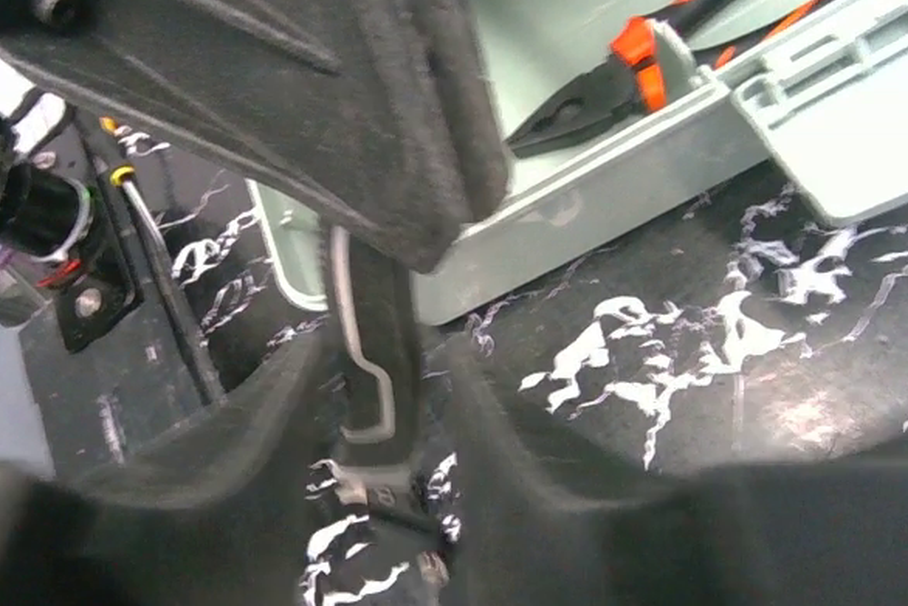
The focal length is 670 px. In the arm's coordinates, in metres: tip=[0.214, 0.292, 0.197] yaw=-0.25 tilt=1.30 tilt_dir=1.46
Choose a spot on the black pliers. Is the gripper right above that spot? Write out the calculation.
Black pliers: at (611, 93)
Where the gripper would land: (383, 345)
Error right in the image ≈ 0.044 m
Error up in the image ≈ 0.153 m
Image right, in the arm's axes = (cos(yaw), sin(yaw)) = (cos(-0.25), sin(-0.25)) = (0.969, -0.247)
Image up, in the arm's axes = (-sin(yaw), cos(yaw)) = (0.247, 0.969)
Move = error right × image right + error up × image up = 0.044 × (0.969, -0.247) + 0.153 × (0.247, 0.969) = (0.080, 0.137) m
Goal = tip + move = (0.214, 0.292) + (0.080, 0.137) = (0.294, 0.429) m
Distance to move = √(0.080² + 0.137²) = 0.159 m
Lined up (within 0.02 m)? 0.159 ≥ 0.02, so no
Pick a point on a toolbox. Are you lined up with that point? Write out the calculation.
Toolbox: at (885, 98)
Where the gripper would land: (383, 345)
Error right in the image ≈ 0.125 m
Error up in the image ≈ 0.078 m
Image right, in the arm's axes = (cos(yaw), sin(yaw)) = (cos(-0.25), sin(-0.25)) = (0.969, -0.247)
Image up, in the arm's axes = (-sin(yaw), cos(yaw)) = (0.247, 0.969)
Move = error right × image right + error up × image up = 0.125 × (0.969, -0.247) + 0.078 × (0.247, 0.969) = (0.140, 0.045) m
Goal = tip + move = (0.214, 0.292) + (0.140, 0.045) = (0.354, 0.337) m
Distance to move = √(0.140² + 0.045²) = 0.147 m
Lined up (within 0.02 m)? 0.147 ≥ 0.02, so no
